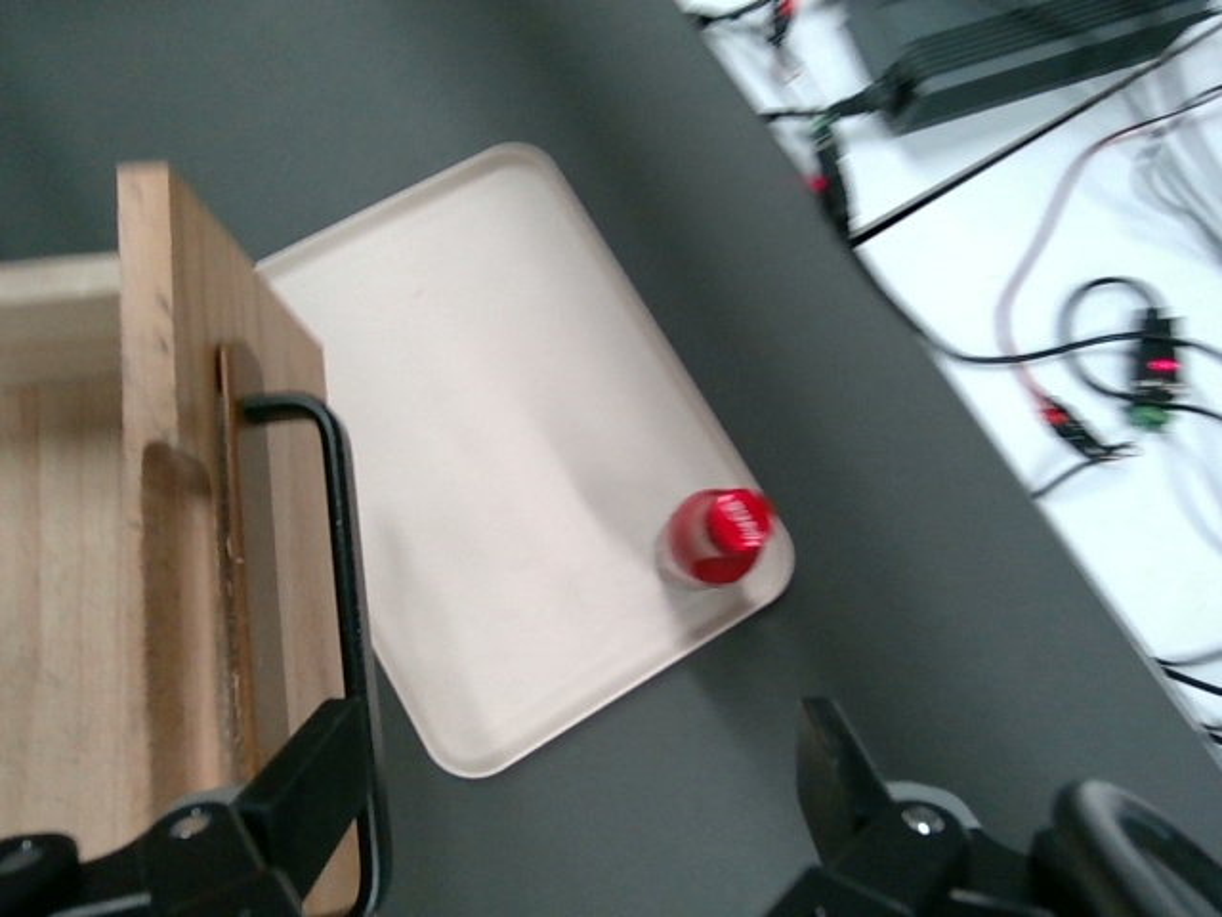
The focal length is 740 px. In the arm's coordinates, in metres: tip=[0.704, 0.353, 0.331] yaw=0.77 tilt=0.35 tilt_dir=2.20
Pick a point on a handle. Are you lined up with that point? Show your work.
Handle: at (340, 574)
Spot straight below the gripper: (584, 649)
Error right in the image ≈ -0.068 m
Error up in the image ≈ 0.034 m
Image right, in the arm's axes = (cos(yaw), sin(yaw)) = (cos(0.77), sin(0.77)) = (0.718, 0.696)
Image up, in the arm's axes = (-sin(yaw), cos(yaw)) = (-0.696, 0.718)
Move = error right × image right + error up × image up = -0.068 × (0.718, 0.696) + 0.034 × (-0.696, 0.718) = (-0.072, -0.023) m
Goal = tip + move = (0.704, 0.353) + (-0.072, -0.023) = (0.632, 0.330) m
Distance to move = √((-0.072)² + (-0.023)²) = 0.076 m
Lined up (within 0.02 m)? 0.076 ≥ 0.02, so no
